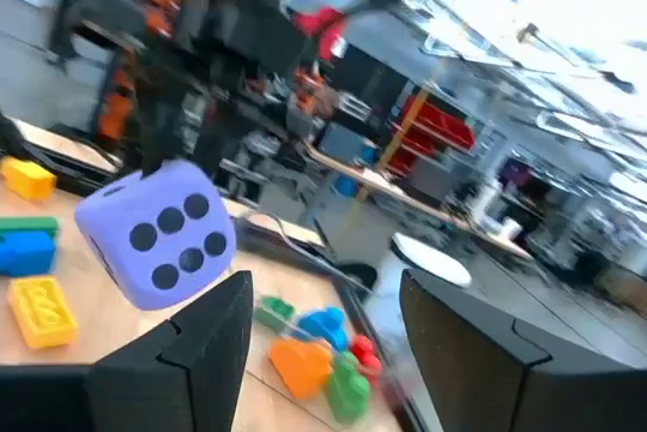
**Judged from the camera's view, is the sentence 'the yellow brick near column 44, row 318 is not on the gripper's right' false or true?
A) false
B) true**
B)

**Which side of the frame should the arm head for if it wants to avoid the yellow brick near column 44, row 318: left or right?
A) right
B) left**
A)

